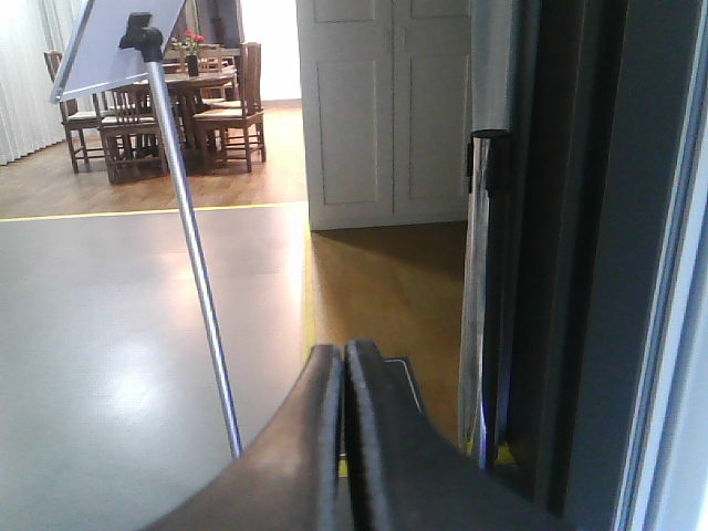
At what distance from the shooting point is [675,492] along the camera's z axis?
35.6 centimetres

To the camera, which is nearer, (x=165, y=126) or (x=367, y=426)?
(x=367, y=426)

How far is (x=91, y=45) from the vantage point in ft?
2.546

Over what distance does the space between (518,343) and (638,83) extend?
3.392 feet

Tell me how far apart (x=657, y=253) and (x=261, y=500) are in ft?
1.014

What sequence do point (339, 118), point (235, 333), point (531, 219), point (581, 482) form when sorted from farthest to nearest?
point (339, 118)
point (235, 333)
point (531, 219)
point (581, 482)

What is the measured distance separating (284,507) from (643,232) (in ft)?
1.009

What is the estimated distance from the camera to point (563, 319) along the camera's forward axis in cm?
38.5

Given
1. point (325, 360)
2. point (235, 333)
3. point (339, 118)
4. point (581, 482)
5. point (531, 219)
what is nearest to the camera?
point (325, 360)

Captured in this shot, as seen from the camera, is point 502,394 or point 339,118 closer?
point 502,394

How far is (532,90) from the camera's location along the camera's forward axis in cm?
103.8

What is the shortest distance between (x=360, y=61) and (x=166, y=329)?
1594mm

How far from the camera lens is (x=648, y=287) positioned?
31.6 centimetres

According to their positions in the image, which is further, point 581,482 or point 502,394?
point 502,394

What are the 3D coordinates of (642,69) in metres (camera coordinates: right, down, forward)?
(0.158, -0.090, 0.289)

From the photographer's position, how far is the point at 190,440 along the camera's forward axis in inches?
60.18

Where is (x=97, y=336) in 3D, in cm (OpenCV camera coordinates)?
(-93.4, 37.1, 211.5)

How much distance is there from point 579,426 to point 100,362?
1.890m

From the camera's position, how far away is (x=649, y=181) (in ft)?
0.988

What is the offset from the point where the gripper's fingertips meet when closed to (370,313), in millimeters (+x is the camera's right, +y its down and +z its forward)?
(114, 256, 2013)

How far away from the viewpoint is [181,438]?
154.1cm

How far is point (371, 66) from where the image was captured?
276.7 centimetres

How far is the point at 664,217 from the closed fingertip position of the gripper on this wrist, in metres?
0.256

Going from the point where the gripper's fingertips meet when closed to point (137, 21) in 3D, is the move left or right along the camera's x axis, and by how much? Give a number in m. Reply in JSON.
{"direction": "left", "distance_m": 0.311}

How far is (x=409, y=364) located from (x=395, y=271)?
2.379 ft

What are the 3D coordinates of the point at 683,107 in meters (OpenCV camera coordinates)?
(0.175, -0.068, 0.281)

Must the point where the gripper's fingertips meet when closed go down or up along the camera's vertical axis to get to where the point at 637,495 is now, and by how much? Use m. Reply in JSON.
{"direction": "down", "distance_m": 0.135}
